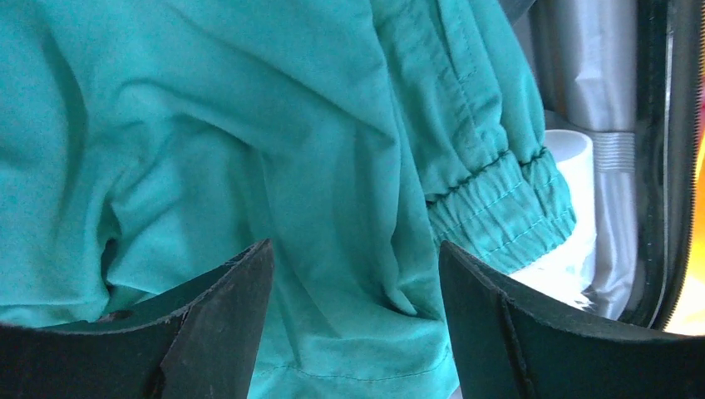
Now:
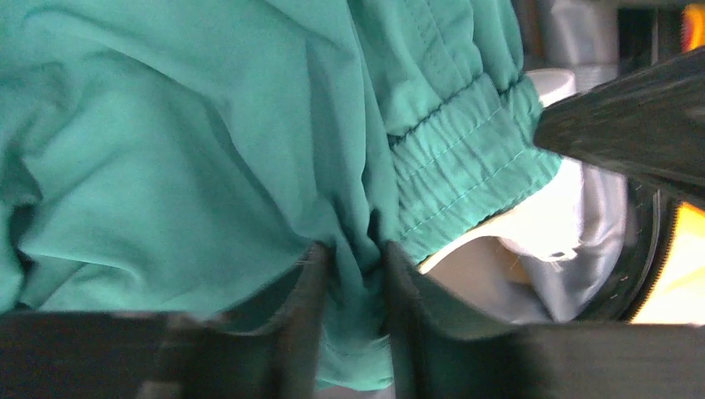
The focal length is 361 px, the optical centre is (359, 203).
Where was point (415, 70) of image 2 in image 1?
[448, 146]
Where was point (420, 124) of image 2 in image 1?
[450, 193]
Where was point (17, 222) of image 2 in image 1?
[105, 257]
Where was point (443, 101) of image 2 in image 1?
[471, 174]
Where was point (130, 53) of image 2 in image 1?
[202, 120]
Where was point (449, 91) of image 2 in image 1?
[477, 165]
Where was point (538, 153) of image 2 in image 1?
[554, 218]
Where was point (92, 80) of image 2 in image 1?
[168, 140]
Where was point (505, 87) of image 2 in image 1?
[527, 160]
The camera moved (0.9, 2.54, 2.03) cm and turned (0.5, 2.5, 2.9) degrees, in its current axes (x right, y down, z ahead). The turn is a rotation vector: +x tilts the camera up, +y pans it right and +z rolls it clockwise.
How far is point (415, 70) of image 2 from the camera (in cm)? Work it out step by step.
In image 1: (448, 146)
Lens distortion: small
Without the rotation = (448, 146) rotated by (-0.5, -2.5, -2.9) degrees = (428, 146)
Shift in y = 146 - 70 = 76 px
Pixels from centre = 146 - 203 = -57 px
Depth = (focal length * move down - pixels from centre * move ahead) / shift = (361 * 2.54 - (-57) * 2.03) / 76 = (916.94 - (-115.71)) / 76 = 1032.65 / 76 = 13.6 cm
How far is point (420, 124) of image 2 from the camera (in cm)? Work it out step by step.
In image 1: (450, 193)
Lens distortion: small
Without the rotation = (450, 193) rotated by (-0.5, -2.5, -2.9) degrees = (433, 192)
Shift in y = 192 - 124 = 68 px
Pixels from centre = 192 - 203 = -11 px
Depth = (focal length * move down - pixels from centre * move ahead) / shift = (361 * 2.54 - (-11) * 2.03) / 68 = (916.94 - (-22.33)) / 68 = 939.27 / 68 = 13.8 cm
